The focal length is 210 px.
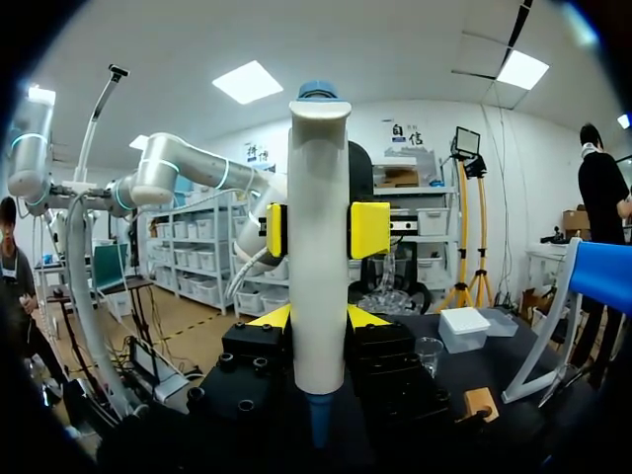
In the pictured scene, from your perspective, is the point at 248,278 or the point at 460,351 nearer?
the point at 460,351

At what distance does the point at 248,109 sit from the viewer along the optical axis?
7.534 feet

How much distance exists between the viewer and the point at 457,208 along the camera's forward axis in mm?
1478

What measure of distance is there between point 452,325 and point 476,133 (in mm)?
1678

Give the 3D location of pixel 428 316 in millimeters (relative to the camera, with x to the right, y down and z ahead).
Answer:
(347, 276, 565)

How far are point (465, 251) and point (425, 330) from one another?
126.2 cm

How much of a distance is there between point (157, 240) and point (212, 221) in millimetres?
1944

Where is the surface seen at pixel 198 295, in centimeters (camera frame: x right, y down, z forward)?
(-164.3, 88.1, 239.2)

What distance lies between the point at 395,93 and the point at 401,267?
1984 mm

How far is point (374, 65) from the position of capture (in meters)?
1.536

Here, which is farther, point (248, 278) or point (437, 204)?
point (248, 278)

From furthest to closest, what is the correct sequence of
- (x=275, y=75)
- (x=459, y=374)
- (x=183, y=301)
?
(x=183, y=301) > (x=275, y=75) > (x=459, y=374)

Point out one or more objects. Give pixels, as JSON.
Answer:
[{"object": "pipette", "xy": [318, 246]}]

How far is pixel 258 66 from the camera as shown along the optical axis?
1.479m

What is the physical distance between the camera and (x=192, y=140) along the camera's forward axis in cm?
294.4

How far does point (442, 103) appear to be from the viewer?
1.912 m

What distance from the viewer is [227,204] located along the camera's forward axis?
96.00 inches

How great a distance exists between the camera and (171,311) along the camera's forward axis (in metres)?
2.098
